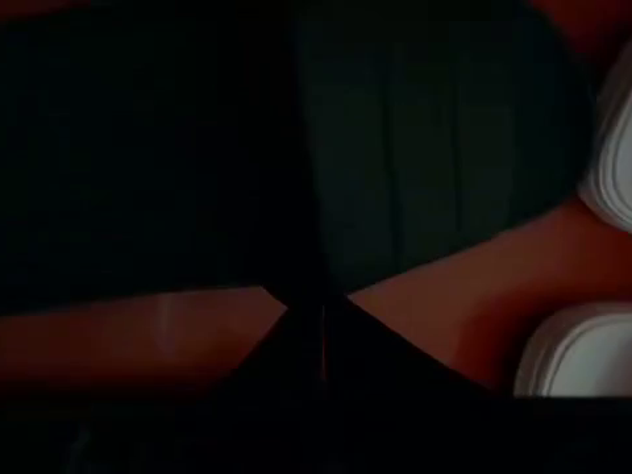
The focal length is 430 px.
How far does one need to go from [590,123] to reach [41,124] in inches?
7.67

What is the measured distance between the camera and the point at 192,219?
0.14 meters

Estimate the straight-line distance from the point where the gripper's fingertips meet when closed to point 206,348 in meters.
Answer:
0.06

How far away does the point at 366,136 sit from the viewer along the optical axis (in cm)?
15.1

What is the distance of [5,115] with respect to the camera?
4.89 inches

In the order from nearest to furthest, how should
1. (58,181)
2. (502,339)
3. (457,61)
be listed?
(58,181) < (457,61) < (502,339)

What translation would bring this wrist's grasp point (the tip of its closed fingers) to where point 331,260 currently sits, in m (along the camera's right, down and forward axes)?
(0.003, -0.012, 0.034)

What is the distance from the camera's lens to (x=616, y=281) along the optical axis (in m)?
0.19

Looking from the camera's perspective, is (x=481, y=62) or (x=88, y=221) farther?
(x=481, y=62)

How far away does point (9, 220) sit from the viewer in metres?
0.12

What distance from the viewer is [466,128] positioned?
0.524 ft

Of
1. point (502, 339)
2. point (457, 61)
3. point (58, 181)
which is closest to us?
point (58, 181)

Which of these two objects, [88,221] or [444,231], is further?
[444,231]

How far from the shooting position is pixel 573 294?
183 millimetres

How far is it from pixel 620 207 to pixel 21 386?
219 millimetres

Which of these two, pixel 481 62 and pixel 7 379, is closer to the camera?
pixel 7 379

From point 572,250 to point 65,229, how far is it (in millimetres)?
189

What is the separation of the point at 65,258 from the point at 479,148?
0.485 ft

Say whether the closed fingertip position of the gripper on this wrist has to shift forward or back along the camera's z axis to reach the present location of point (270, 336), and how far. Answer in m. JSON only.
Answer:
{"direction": "back", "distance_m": 0.032}

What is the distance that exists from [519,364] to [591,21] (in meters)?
0.14

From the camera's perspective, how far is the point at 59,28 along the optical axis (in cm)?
12.6

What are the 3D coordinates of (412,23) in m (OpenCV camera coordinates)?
(0.033, -0.074, 0.150)

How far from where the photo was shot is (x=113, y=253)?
130 millimetres

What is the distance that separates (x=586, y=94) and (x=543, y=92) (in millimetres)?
18

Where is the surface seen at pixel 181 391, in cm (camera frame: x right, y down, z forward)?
(-4.7, 5.4, 14.5)

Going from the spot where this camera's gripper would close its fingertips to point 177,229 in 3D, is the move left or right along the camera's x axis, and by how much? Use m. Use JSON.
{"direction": "left", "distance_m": 0.047}

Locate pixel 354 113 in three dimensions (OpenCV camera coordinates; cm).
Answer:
(1.3, -4.2, 14.8)
